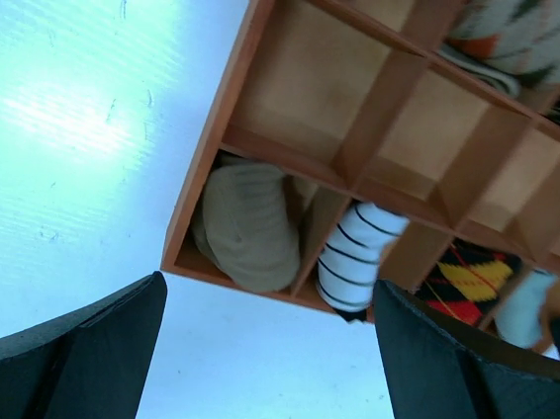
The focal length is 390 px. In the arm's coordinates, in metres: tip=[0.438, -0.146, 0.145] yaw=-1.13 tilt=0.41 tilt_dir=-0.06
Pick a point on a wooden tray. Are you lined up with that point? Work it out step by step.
Wooden tray: pixel (338, 93)
Going straight down, the gripper lands at: (246, 207)
Error right in the picture ~ 0.066 m
Error up in the picture ~ 0.049 m
Picture right, in the arm's axes = (cos(yaw), sin(yaw)) = (cos(-1.13), sin(-1.13)) = (0.427, -0.904)
Picture up, in the arm's axes = (-sin(yaw), cos(yaw)) = (0.904, 0.427)
Move = error right * picture right + error up * picture up = 0.066 * (0.427, -0.904) + 0.049 * (0.904, 0.427) = (0.072, -0.039) m
New position = tip + move = (0.438, -0.146) + (0.072, -0.039) = (0.510, -0.185) m
Length of the move = sqrt(0.072**2 + (-0.039)**2) = 0.082 m
Lined up (within 0.02 m)? 0.082 >= 0.02, so no
